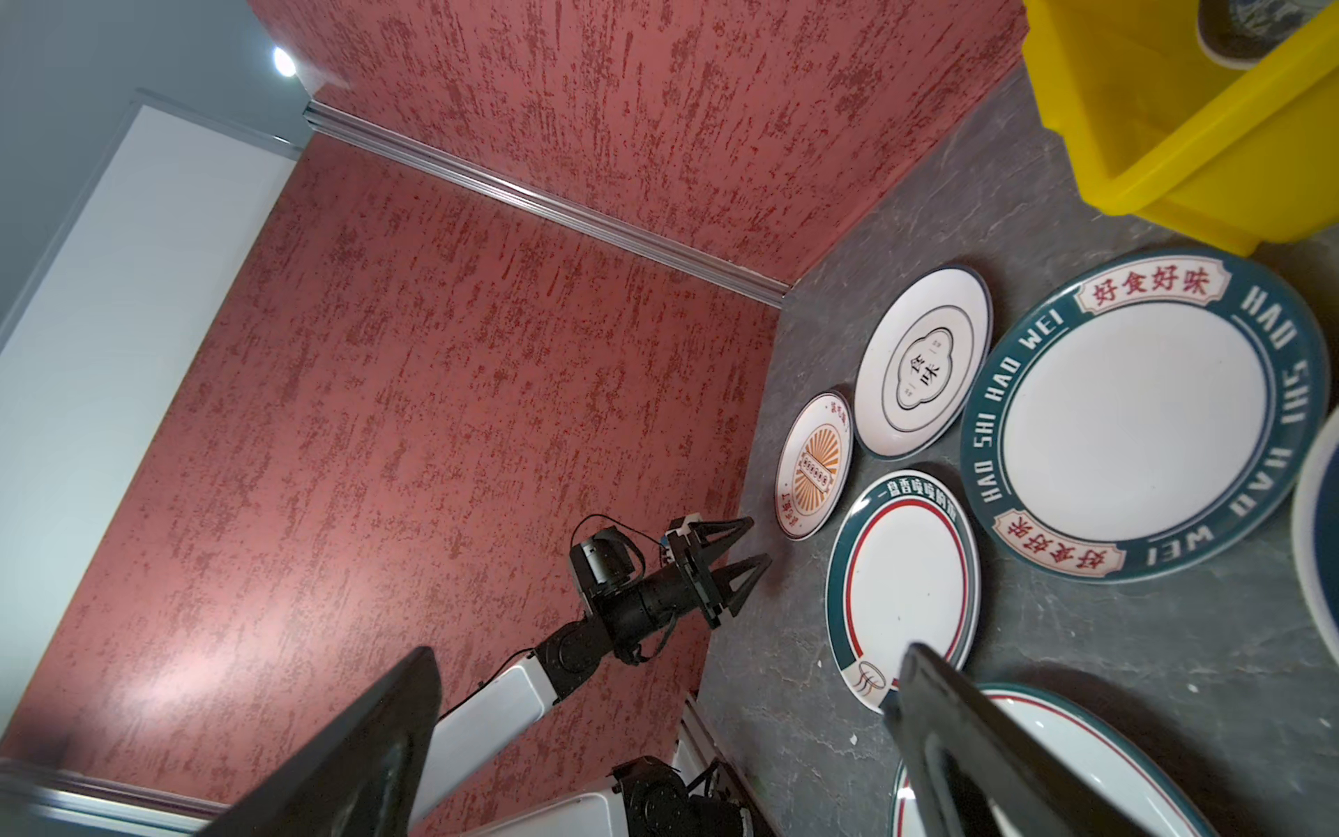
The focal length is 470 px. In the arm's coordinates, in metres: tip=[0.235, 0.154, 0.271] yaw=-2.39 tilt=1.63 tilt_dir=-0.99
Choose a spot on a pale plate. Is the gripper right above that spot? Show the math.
Pale plate: pixel (904, 568)
Spot straight below the gripper: right of the picture
Error right in the picture ≈ -0.080 m
Error up in the picture ≈ 0.266 m
Picture right, in the arm's axes = (cos(yaw), sin(yaw)) = (cos(-2.39), sin(-2.39)) = (-0.731, -0.683)
Picture up, in the arm's axes = (-sin(yaw), cos(yaw)) = (0.683, -0.731)
Move = error right × picture right + error up × picture up = -0.080 × (-0.731, -0.683) + 0.266 × (0.683, -0.731) = (0.240, -0.140) m
New position = tip + move = (0.235, 0.154) + (0.240, -0.140) = (0.475, 0.014) m
Distance to move = √(0.240² + (-0.140)²) = 0.278 m
Lined up (within 0.02 m)? 0.278 ≥ 0.02, so no
